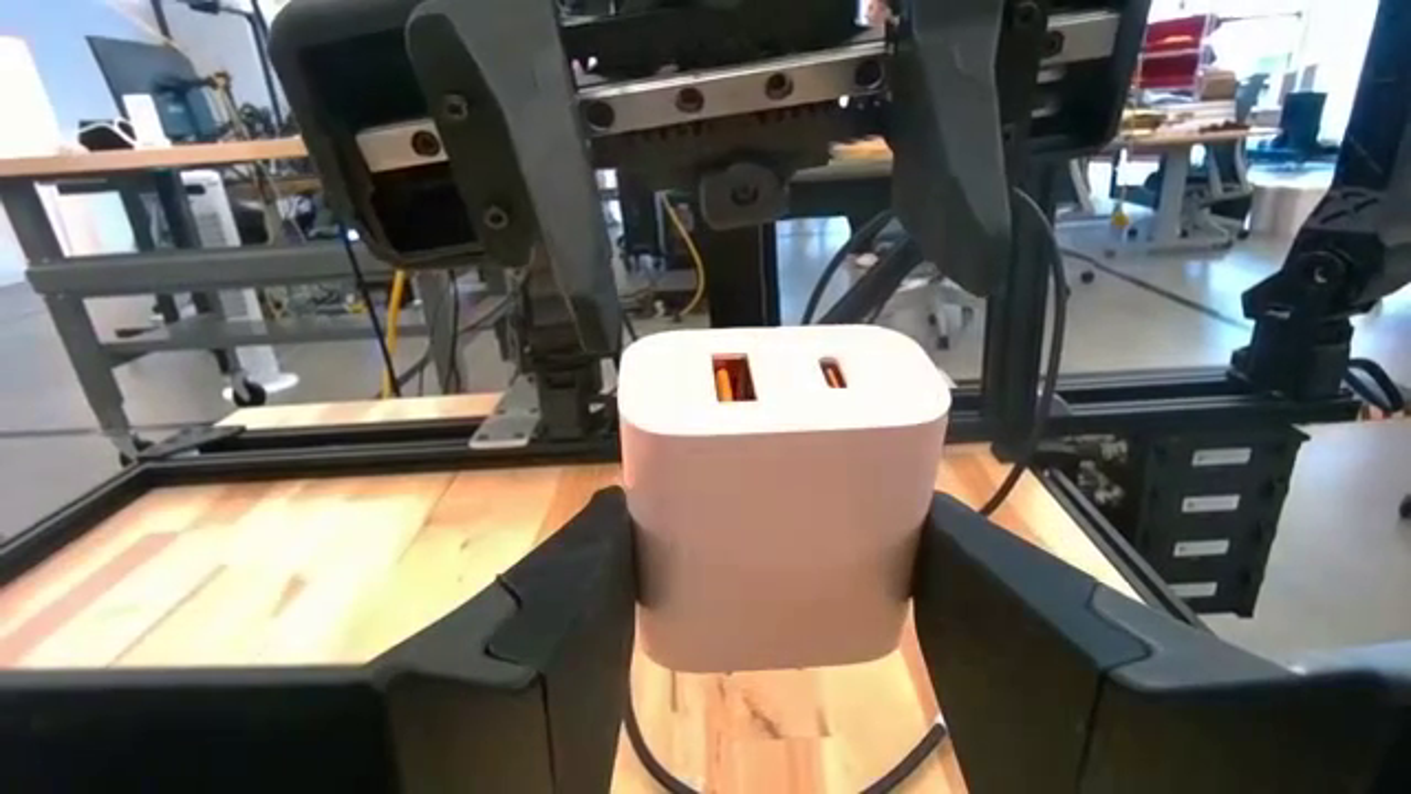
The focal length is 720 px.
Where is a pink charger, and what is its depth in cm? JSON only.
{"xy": [781, 417], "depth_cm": 8.8}
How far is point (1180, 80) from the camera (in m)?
3.861
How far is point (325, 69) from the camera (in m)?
0.149
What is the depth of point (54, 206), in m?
1.958
